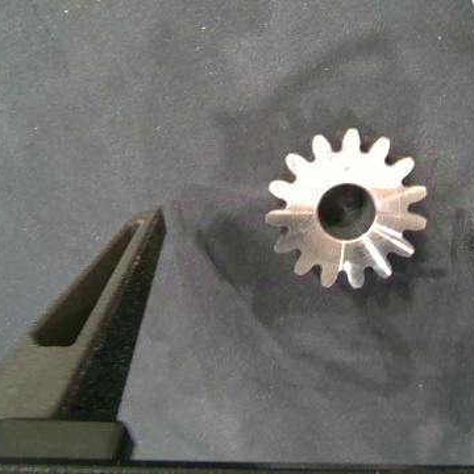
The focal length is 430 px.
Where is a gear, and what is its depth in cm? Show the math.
Pixel: (345, 216)
Edge pixels: (346, 133), (346, 273)
Span in pixels = 273 - 133 = 140 px
Physical span ≈ 3.6 cm
Distance from the camera = focal length · physical span / span in pixels = 430 · 3.6 / 140 = 11.1 cm
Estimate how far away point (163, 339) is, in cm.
15.0
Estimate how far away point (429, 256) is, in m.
0.140
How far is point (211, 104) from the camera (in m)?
0.129
